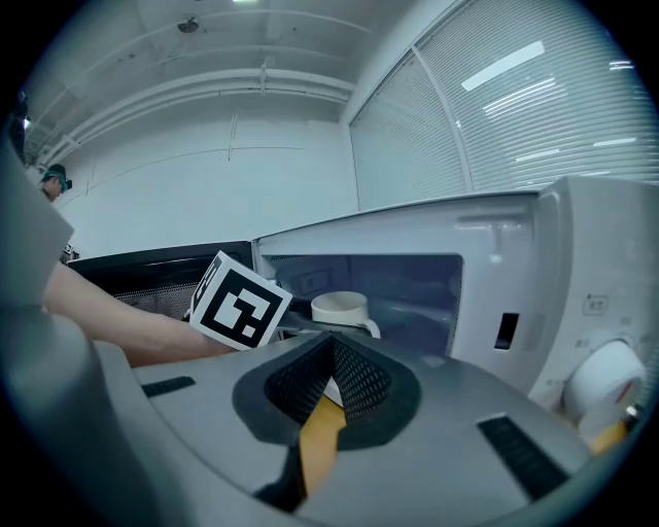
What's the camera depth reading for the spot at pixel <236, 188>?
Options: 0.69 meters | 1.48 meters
1.48 meters

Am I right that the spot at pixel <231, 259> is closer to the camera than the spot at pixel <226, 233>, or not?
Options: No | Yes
Yes

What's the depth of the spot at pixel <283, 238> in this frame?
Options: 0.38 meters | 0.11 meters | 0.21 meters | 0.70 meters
0.21 meters

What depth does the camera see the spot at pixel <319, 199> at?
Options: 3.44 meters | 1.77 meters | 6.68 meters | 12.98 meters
1.77 meters

